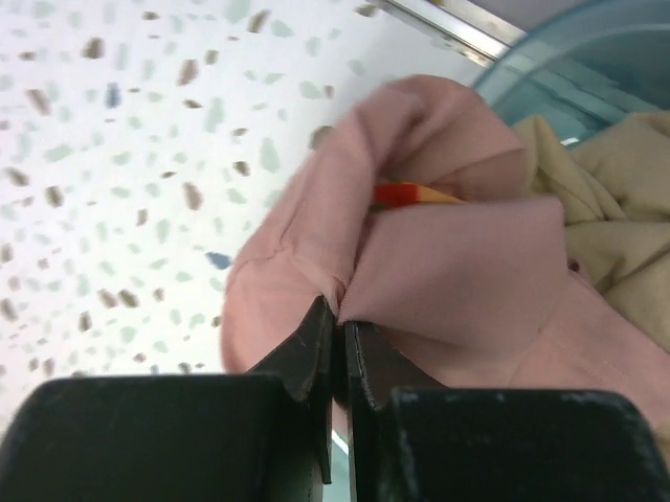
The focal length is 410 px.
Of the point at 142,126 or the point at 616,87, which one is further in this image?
the point at 142,126

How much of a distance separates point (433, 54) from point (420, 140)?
4.94 inches

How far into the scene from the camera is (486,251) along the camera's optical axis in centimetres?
14.0

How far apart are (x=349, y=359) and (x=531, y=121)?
16.8 centimetres

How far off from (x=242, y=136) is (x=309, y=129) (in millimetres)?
52

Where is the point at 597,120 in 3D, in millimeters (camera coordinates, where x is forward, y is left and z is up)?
(230, -144, 77)

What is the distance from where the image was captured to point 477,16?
0.792ft

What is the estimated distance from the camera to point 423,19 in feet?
0.814

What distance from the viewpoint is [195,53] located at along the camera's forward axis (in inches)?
11.51

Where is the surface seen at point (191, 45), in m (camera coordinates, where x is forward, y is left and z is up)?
(0.292, 0.109, 0.152)

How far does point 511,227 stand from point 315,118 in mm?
173

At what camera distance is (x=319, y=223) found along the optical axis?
0.440ft

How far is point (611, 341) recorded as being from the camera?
17.1 cm

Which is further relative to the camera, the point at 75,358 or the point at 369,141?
the point at 75,358

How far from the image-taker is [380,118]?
0.143 meters

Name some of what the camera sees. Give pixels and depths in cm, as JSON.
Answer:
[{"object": "crumpled tan t-shirt", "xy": [602, 205], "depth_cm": 20.2}]

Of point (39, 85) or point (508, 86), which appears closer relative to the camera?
point (508, 86)

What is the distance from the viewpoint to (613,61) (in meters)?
0.192
